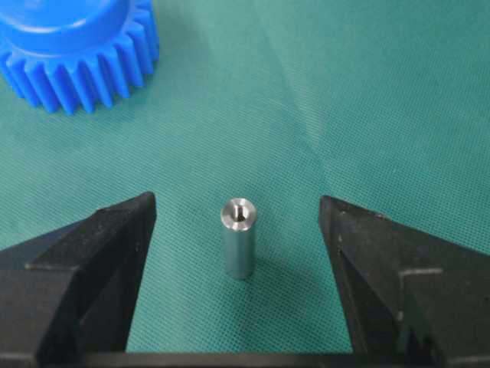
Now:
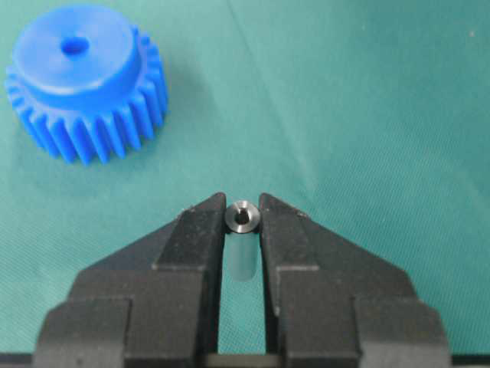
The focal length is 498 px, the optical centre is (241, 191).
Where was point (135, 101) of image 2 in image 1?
[122, 44]
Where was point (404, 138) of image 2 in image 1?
[416, 85]
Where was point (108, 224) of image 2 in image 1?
[93, 177]
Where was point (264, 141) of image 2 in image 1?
[264, 89]
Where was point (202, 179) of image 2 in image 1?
[196, 129]
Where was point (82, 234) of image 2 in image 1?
[65, 187]
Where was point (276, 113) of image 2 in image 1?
[277, 60]
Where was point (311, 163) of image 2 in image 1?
[314, 112]
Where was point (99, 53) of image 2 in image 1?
out of view
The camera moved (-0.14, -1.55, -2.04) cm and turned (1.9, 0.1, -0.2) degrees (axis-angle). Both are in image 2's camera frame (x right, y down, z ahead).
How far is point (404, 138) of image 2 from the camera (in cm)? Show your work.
Match in image 1: (416, 85)
Lens distortion: small
Corrected for the turn = (416, 85) rotated by (-1.9, -0.1, 0.2) degrees = (414, 103)
Disparity in y = 103 - 138 = -35 px
Pixels from centre = 103 - 191 = -88 px
Depth = (focal length * move down - pixels from centre * move ahead) / disparity = (498 * (-1.55) - (-88) * (-2.04)) / (-35) = (-771.9 - 179.52) / (-35) = -951.42 / (-35) = 27.2 cm
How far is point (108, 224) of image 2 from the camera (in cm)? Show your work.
Match in image 1: (93, 177)
Lens distortion: small
Corrected for the turn = (93, 177) rotated by (-1.9, -0.1, 0.2) degrees = (92, 193)
Disparity in y = 193 - 224 = -31 px
Pixels from centre = 193 - 191 = 2 px
Depth = (focal length * move down - pixels from centre * move ahead) / disparity = (498 * (-1.55) - 2 * (-2.04)) / (-31) = (-771.9 - (-4.08)) / (-31) = -767.82 / (-31) = 24.8 cm
